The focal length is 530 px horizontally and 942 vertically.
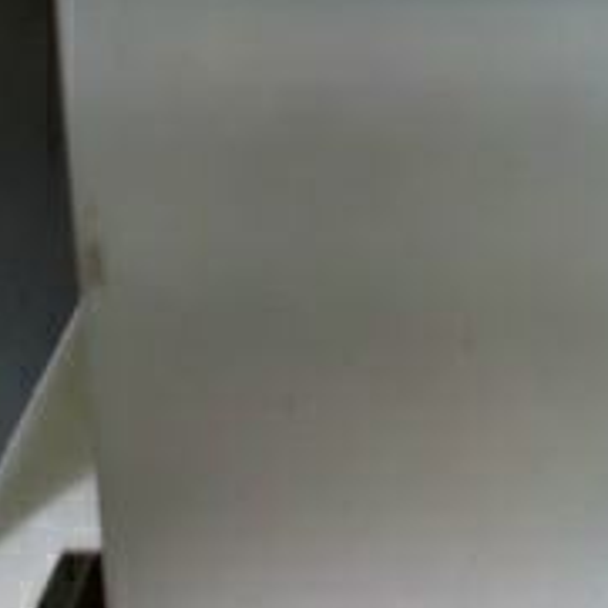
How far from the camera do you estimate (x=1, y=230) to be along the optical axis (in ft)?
0.695

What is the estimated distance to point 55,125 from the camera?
20.7 cm

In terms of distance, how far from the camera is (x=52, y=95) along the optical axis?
205 millimetres

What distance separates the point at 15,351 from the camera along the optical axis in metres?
0.221

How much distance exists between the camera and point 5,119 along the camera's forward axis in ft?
0.672

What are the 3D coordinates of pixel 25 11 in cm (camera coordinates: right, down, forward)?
(-10.2, -6.0, 19.9)

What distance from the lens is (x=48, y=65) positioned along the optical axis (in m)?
0.203

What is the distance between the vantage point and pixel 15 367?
222 mm

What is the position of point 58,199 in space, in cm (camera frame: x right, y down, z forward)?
(-9.6, -2.3, 21.2)

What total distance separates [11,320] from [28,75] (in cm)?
5.6

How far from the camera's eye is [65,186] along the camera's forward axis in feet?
0.693

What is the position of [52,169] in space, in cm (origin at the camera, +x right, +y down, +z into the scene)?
(-9.7, -2.9, 20.9)

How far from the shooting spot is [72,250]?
0.215 m
